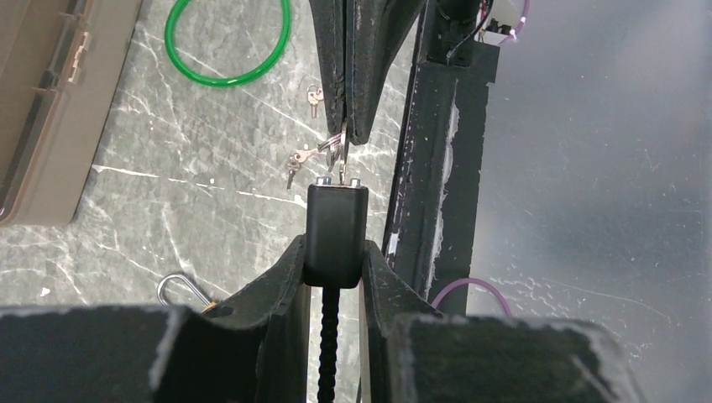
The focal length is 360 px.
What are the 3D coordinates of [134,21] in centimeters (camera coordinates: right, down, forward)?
(-33.9, -28.0, 55.1)

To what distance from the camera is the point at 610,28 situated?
598 mm

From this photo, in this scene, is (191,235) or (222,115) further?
(222,115)

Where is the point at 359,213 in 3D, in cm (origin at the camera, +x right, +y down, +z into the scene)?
(0.1, 0.3, 10.8)

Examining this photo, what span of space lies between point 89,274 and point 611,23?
89.1cm

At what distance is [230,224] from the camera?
19.97 inches

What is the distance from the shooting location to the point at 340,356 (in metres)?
0.481

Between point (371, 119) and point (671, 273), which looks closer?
point (371, 119)

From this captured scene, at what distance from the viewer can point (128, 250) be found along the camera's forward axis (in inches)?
19.44

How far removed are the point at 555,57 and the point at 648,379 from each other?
49.2 cm

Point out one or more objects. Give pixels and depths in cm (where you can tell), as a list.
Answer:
- black padlock [336, 227]: 10.8 cm
- green ring [227, 43]

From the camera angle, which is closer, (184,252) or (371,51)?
(371,51)

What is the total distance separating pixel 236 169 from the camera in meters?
0.523

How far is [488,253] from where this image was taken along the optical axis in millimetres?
513

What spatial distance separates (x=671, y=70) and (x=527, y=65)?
0.798 feet

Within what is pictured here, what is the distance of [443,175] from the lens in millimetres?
533

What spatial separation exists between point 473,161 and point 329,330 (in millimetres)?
477

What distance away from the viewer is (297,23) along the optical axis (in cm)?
57.3
